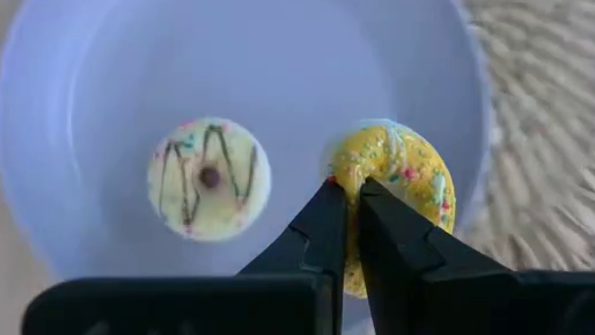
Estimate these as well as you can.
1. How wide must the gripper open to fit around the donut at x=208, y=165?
Measured across, the donut at x=208, y=165 comes to 47 mm.
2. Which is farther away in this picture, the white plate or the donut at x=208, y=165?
Of the white plate and the donut at x=208, y=165, the more remote from the camera is the white plate.
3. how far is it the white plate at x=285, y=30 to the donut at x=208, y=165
In the real scene, the white plate at x=285, y=30 and the donut at x=208, y=165 are separated by 76 mm, point to point.
